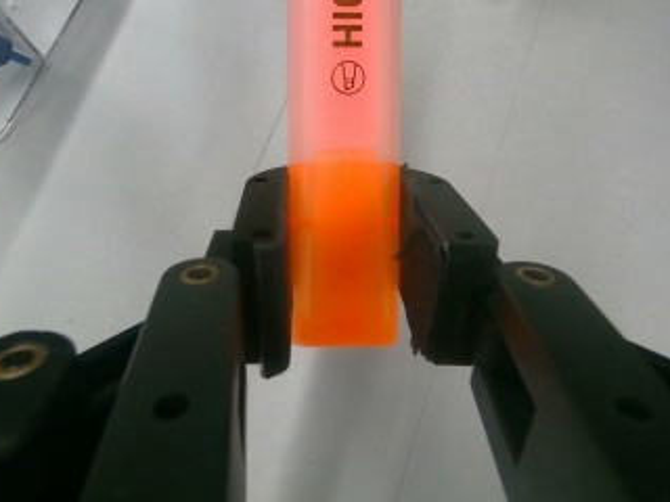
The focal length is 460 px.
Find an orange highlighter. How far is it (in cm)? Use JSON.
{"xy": [344, 38], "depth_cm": 8.3}
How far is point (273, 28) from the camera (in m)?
0.201
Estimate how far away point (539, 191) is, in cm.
18.4
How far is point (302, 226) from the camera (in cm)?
8.6
